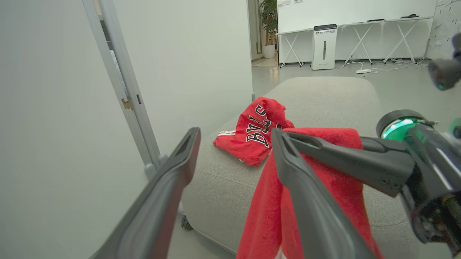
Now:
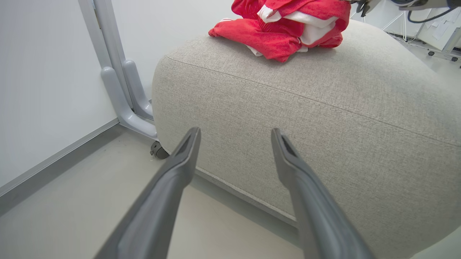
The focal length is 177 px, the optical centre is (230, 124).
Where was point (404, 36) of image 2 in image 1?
[412, 59]
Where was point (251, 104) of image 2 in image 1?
[240, 200]
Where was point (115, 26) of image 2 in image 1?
[152, 135]
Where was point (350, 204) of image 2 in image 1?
out of view
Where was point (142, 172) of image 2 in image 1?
[177, 243]
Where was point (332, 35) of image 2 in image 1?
hidden
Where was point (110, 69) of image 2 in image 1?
[150, 164]
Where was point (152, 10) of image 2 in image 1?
[176, 115]
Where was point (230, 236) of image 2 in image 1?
out of view
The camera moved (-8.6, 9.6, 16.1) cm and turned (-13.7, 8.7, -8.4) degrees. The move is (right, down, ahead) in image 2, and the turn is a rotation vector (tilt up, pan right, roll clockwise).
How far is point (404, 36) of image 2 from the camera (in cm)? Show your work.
Match in image 1: (412, 59)
Lens distortion: too large to triangulate
Depth ~ 254.7 cm
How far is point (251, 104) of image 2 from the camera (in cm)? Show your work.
Match in image 1: (240, 200)
Lens distortion: small
With the camera's turn undone = (240, 200) rotated by (13.7, -8.7, 8.4) degrees = (206, 153)
Shift in y = 153 - 104 = 49 px
Pixels from centre = 153 - 124 = 29 px
Depth = (focal length * move down - pixels from centre * move ahead) / shift = (177 * 9.6 - 29 * 16.1) / 49 = (1699.2 - 466.9) / 49 = 1232.3 / 49 = 25.1 cm
